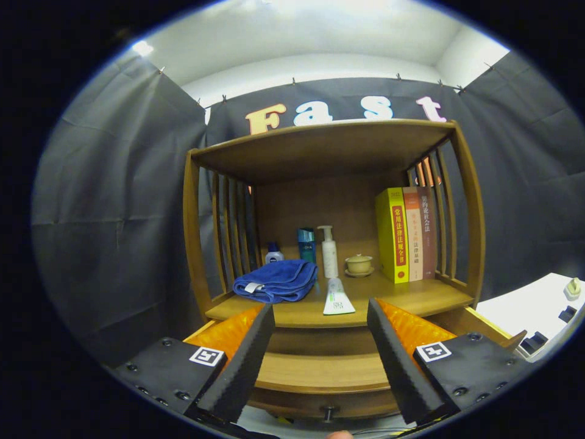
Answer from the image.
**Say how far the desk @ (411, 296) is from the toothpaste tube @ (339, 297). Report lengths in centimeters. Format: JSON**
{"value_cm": 15.8}

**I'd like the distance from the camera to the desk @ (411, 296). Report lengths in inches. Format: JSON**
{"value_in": 13.2}

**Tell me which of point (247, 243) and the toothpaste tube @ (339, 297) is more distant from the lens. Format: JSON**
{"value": "point (247, 243)"}

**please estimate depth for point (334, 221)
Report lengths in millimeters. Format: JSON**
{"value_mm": 638}

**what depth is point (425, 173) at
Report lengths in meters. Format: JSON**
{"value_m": 0.441}

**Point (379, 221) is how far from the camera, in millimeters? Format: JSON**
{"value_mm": 564}

